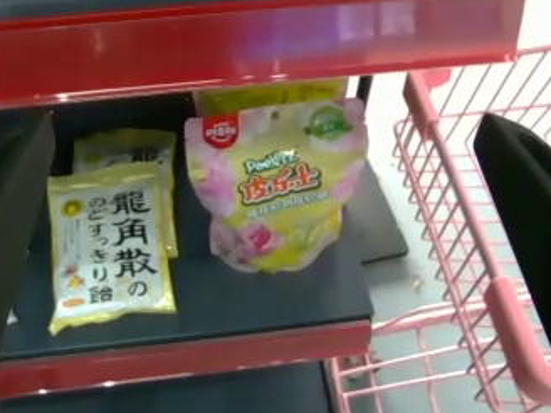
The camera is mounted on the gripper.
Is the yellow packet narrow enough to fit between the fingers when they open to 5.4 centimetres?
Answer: No.
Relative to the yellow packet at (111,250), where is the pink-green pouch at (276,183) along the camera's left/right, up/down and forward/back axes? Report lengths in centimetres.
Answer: 17.6 centimetres to the right / 8.0 centimetres up / 7.5 centimetres back.
